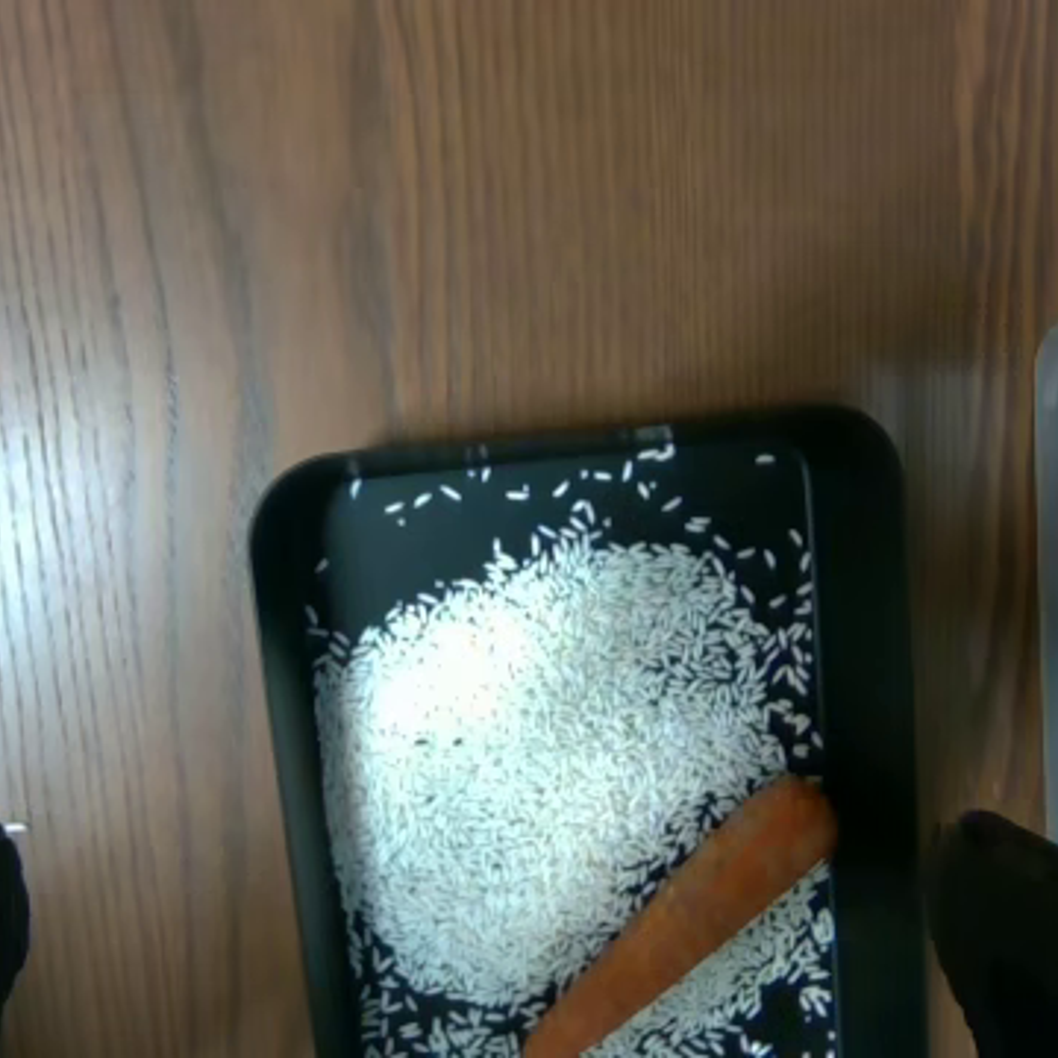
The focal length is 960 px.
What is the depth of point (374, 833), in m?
0.31
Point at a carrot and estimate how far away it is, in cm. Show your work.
Location: (771, 839)
Opposite edges: (650, 899), (702, 959)
Span in the image = √((702 − 650)² + (959 − 899)²) = 79 px
Actual span ≈ 2.4 cm
Distance from the camera = focal length × actual span / span in the image = 960 × 2.4 / 79 = 29.2 cm
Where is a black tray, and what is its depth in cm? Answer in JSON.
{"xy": [830, 474], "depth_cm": 30.3}
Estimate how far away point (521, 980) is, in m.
0.32
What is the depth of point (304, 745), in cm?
30.2
